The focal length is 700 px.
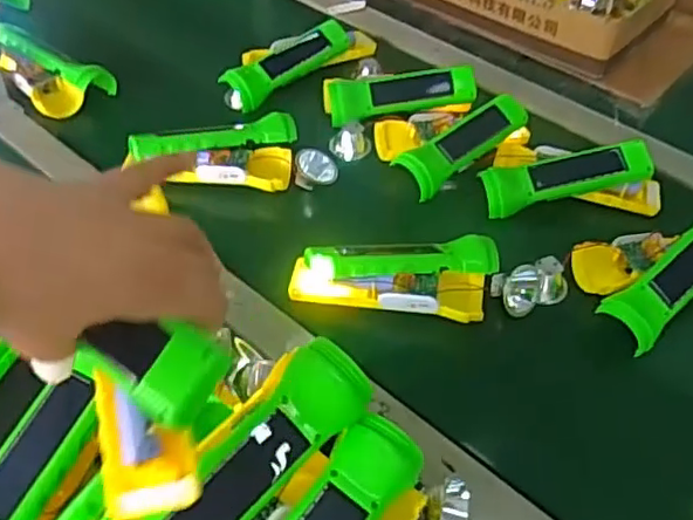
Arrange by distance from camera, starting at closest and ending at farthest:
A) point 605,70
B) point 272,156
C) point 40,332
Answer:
point 40,332
point 272,156
point 605,70

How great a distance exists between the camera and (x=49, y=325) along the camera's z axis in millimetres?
276

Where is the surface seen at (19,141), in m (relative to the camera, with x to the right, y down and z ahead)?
(-0.349, -0.127, 0.745)

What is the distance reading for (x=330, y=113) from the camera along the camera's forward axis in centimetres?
77.9

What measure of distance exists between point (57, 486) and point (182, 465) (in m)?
0.123

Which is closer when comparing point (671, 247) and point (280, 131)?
point (671, 247)

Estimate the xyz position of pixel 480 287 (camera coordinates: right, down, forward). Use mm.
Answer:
(117, 24, 607)

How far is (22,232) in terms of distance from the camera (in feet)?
0.825

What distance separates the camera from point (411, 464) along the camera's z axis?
399 millimetres

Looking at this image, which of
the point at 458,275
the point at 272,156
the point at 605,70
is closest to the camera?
the point at 458,275

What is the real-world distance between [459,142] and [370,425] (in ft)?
1.336

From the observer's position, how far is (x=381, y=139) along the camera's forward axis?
0.745 meters

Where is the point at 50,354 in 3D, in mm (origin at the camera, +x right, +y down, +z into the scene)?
(-125, 40, 294)

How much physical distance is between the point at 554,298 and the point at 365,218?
21.3cm

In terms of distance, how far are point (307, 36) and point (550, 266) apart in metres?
0.402

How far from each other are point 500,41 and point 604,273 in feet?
1.258

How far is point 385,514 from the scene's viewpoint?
0.392 m

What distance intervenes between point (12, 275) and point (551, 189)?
545 millimetres

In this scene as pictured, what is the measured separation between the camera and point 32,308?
26.5 centimetres

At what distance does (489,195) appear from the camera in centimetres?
67.8

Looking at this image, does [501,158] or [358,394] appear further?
[501,158]

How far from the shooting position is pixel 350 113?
757 millimetres

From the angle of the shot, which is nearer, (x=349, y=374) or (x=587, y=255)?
(x=349, y=374)
